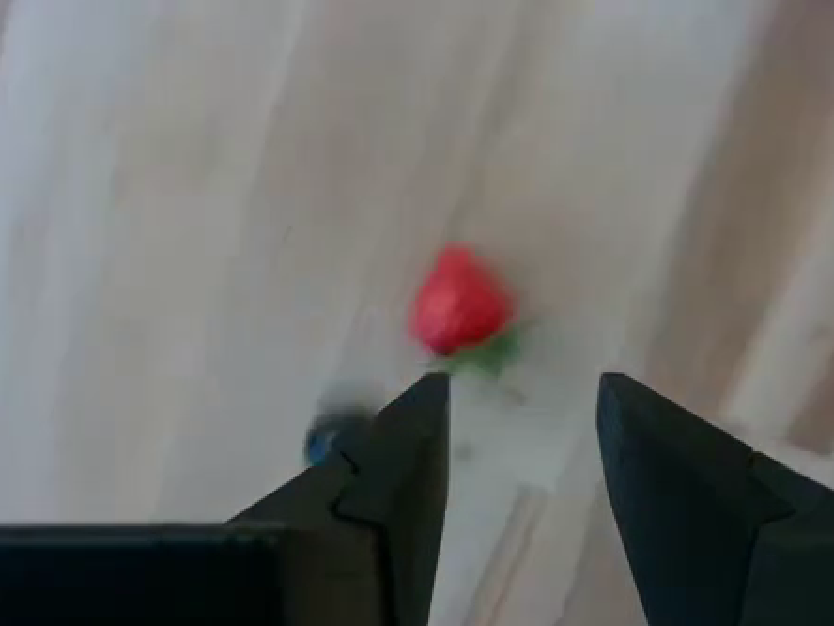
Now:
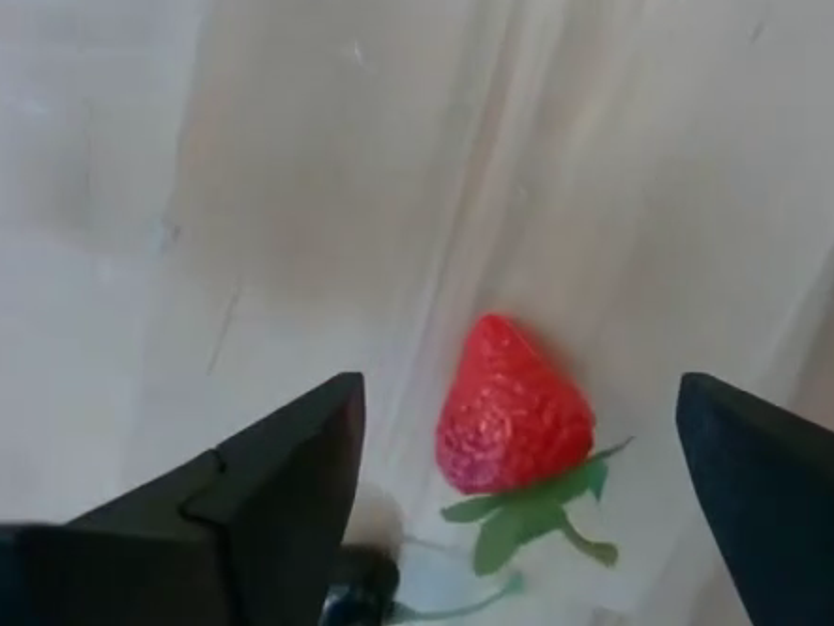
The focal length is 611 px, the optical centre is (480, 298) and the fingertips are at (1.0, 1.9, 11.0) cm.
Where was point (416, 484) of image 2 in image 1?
[392, 348]
